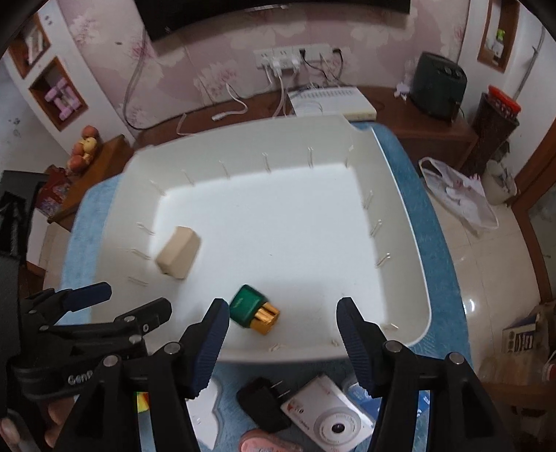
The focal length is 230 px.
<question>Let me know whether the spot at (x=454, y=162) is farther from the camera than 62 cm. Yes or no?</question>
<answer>Yes</answer>
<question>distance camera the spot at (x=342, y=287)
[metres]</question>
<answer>I'd say 0.227 m.</answer>
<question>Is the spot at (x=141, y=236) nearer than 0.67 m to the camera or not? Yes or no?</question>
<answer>Yes</answer>
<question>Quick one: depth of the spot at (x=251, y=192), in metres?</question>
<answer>0.301 m, roughly.</answer>
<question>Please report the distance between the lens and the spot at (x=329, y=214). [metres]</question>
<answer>Approximately 0.270 m.</answer>
